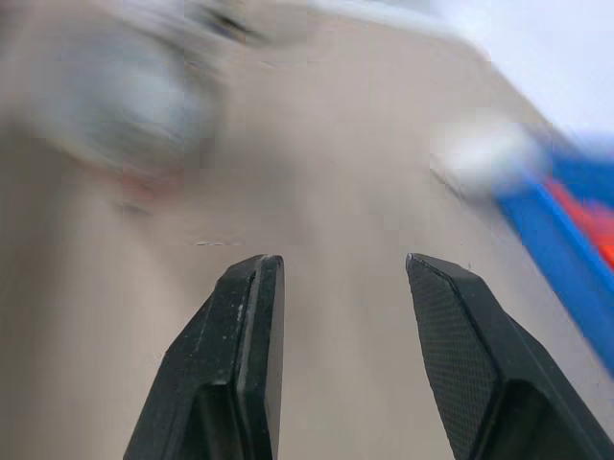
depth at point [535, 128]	54 cm
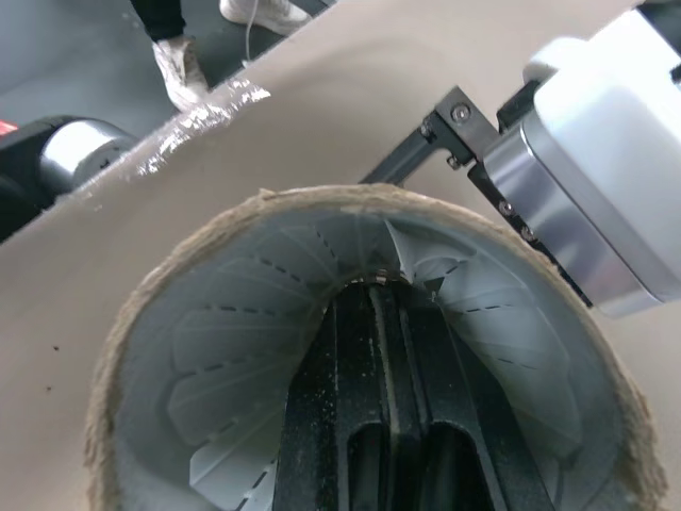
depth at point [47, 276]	18 cm
